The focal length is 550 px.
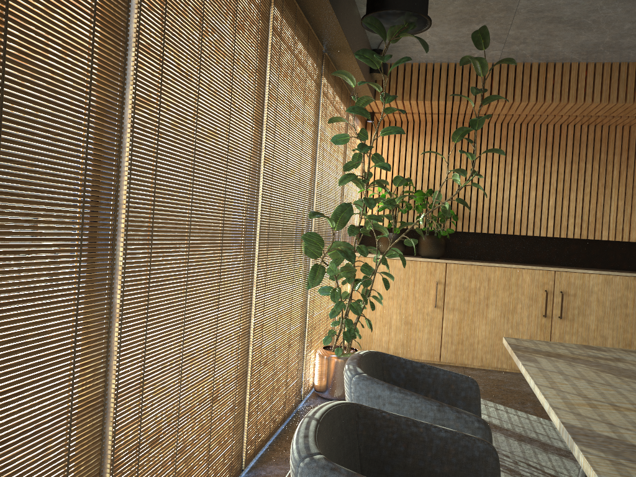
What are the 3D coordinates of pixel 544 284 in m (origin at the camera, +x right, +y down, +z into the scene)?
(2.65, 0.54, 6.44)

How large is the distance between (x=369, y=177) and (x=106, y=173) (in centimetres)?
318

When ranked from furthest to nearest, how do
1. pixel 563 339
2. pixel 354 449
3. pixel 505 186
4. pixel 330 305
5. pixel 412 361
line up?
pixel 505 186 > pixel 563 339 > pixel 330 305 > pixel 412 361 > pixel 354 449

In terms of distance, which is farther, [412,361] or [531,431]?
[531,431]

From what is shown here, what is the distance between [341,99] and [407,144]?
2116 mm

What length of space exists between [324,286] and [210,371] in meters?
2.24

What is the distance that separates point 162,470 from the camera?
90.5 inches

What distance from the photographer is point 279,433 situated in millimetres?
4082

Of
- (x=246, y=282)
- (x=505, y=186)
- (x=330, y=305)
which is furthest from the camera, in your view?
(x=505, y=186)

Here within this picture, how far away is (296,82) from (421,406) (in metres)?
2.56

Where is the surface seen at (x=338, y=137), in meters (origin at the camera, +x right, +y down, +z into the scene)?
(0.18, -0.89, 4.85)

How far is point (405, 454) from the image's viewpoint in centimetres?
190

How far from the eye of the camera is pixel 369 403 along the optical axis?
2.26 metres

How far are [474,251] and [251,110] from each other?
16.6 feet

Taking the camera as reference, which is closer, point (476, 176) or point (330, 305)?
point (330, 305)

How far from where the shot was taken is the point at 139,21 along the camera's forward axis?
1.91 m

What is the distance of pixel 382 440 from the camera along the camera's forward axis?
1.91 metres

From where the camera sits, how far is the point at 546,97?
19.5 feet

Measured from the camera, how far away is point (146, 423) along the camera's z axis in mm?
2145

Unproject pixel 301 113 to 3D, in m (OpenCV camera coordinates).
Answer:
(-0.12, -0.94, 4.14)

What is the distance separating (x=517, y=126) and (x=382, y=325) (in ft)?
10.1

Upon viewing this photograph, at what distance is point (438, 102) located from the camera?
6.75 meters
